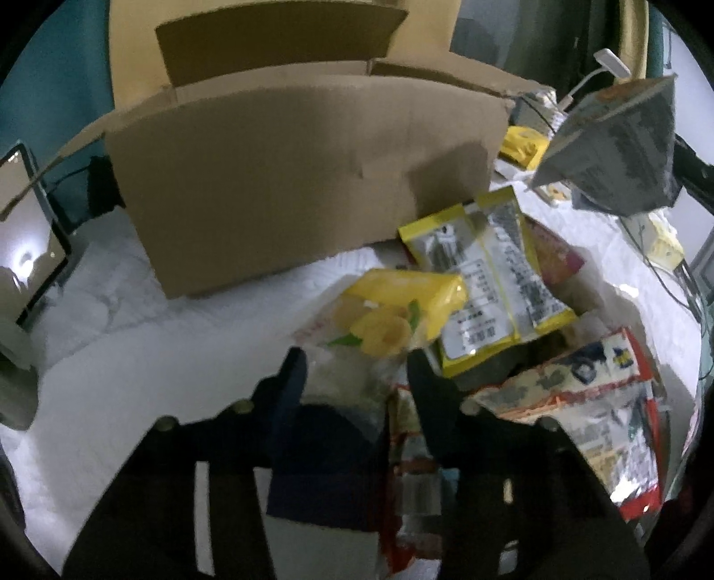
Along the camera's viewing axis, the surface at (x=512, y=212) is 15.7 cm out.
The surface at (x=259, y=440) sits 6.4 cm from the camera.
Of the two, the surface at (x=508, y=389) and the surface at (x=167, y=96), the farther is the surface at (x=167, y=96).
